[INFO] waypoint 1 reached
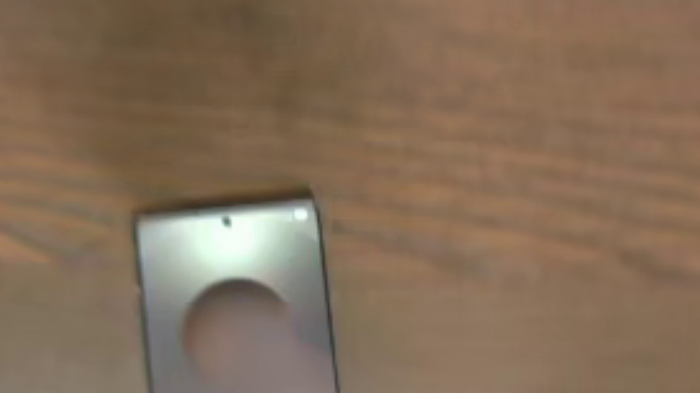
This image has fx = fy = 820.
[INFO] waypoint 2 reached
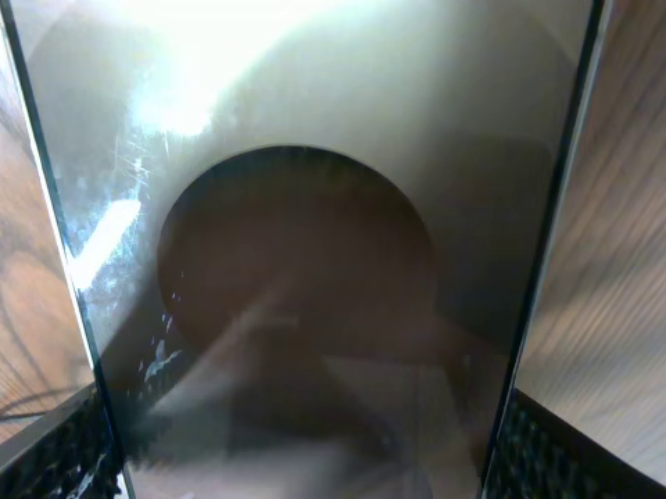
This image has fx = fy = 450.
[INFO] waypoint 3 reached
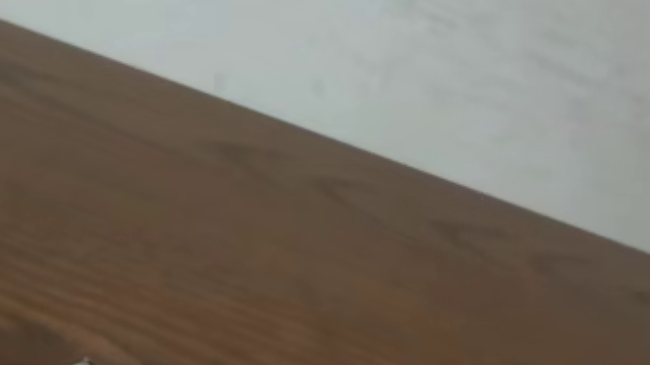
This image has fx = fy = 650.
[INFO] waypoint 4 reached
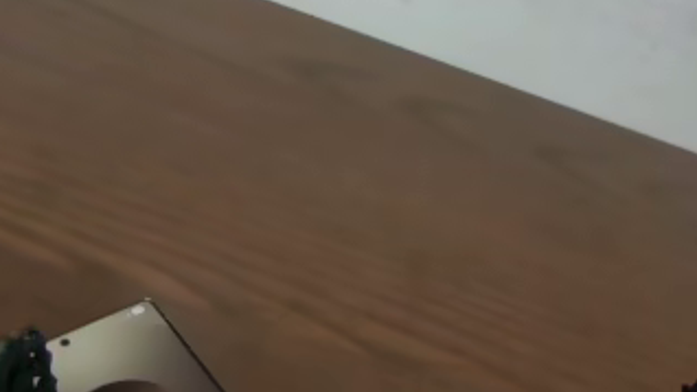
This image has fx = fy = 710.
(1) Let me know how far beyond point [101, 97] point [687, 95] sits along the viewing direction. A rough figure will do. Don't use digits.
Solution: Twenty centimetres
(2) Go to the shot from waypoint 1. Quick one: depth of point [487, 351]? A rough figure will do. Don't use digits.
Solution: Thirty-six centimetres
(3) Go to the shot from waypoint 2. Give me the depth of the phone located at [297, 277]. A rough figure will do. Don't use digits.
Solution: Eight centimetres
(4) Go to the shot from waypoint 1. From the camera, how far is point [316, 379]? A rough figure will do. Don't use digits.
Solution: Thirty-three centimetres
